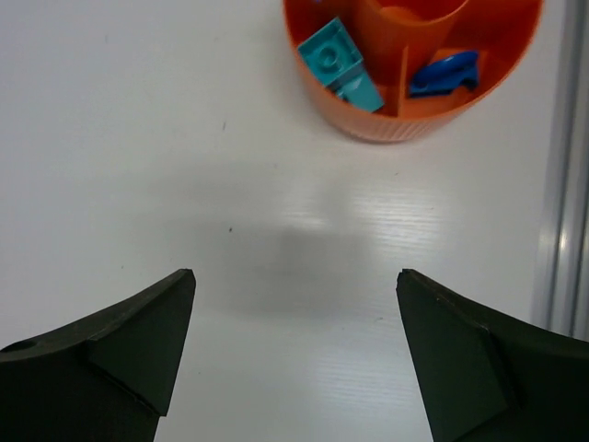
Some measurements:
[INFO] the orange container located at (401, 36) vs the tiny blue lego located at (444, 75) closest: the orange container
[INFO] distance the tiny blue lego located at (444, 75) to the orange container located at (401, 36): 7 cm
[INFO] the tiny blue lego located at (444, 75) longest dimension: 5 cm
